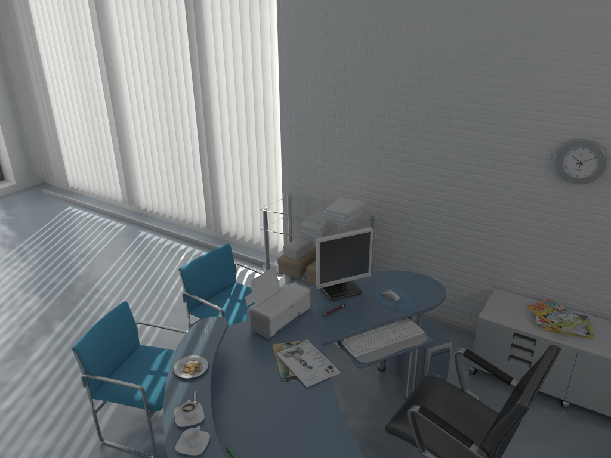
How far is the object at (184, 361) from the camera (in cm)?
247.6
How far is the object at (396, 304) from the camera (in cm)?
324.0
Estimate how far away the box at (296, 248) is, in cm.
445.9
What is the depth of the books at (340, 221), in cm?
410.5
